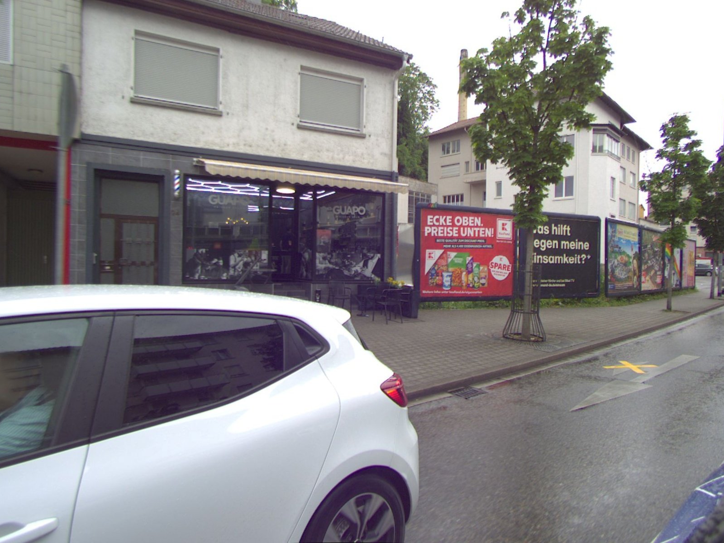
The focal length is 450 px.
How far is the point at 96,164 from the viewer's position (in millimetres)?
9526

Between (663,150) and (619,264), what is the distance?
4.08m

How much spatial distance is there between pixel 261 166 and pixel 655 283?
18707mm

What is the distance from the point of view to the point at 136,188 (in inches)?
403

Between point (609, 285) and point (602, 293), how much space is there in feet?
4.25

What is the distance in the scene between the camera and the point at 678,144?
14.7 metres

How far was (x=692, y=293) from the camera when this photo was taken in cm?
2357

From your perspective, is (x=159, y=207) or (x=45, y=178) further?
(x=45, y=178)

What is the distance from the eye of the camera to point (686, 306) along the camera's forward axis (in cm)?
1675

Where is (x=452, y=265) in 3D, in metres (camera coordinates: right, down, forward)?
(2.76, -0.18, 13.82)

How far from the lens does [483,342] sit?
8.48 metres

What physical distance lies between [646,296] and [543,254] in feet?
24.6

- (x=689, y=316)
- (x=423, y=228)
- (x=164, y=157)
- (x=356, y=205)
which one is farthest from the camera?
(x=689, y=316)

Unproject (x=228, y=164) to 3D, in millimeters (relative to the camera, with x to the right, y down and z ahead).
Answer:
(-2763, -2135, 9213)

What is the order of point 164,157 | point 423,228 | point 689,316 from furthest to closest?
point 689,316 > point 423,228 > point 164,157

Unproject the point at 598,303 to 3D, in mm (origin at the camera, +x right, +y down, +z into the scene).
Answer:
(8463, 1104, 16313)

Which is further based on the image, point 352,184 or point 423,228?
point 423,228

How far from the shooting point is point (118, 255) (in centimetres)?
1012

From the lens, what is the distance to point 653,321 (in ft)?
40.1

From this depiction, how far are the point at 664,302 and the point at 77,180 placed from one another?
19.9 m

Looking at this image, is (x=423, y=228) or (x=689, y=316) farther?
(x=689, y=316)

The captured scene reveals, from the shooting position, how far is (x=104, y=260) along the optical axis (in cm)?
996

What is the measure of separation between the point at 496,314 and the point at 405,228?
3.44 meters
